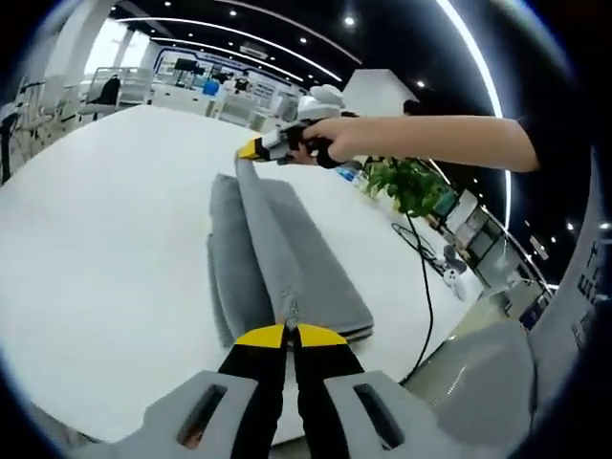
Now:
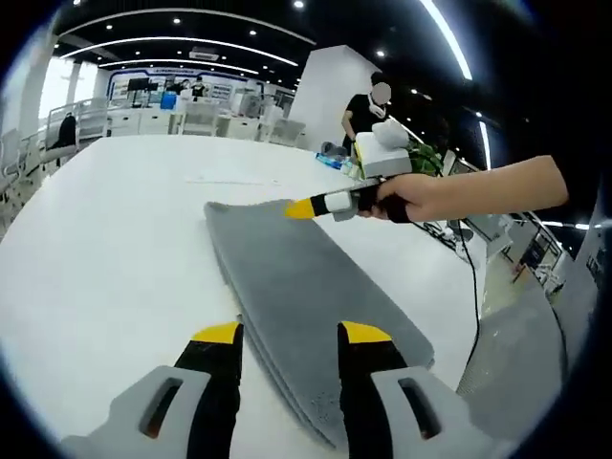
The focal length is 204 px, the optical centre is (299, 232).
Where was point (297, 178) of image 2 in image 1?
[306, 176]
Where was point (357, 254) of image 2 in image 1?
[332, 239]
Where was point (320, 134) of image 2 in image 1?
hidden
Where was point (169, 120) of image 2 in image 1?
[208, 105]
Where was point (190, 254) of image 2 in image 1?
[194, 196]
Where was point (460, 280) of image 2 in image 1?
[438, 299]
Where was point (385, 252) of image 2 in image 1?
[362, 248]
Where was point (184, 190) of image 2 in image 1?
[204, 158]
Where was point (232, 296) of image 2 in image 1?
[213, 227]
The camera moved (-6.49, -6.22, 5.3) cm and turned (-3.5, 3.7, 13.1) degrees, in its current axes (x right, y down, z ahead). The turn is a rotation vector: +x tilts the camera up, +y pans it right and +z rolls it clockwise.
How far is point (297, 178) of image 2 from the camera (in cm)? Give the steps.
Match in image 1: (306, 176)
Lens distortion: small
Without the rotation = (306, 176) rotated by (3.5, -3.7, -13.1) degrees = (278, 164)
Shift in x = 278 - 297 = -19 px
Pixels from centre = 278 - 299 = -21 px
Depth = (focal length * move right - pixels from centre * move ahead) / shift = (204 * (-6.49) - (-21) * 5.3) / (-19) = (-1323.96 - (-111.3)) / (-19) = -1212.66 / (-19) = 63.8 cm
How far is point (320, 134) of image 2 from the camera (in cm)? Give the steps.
Match in image 1: hidden, so can't triangulate
Depth by eye: about 311.2 cm
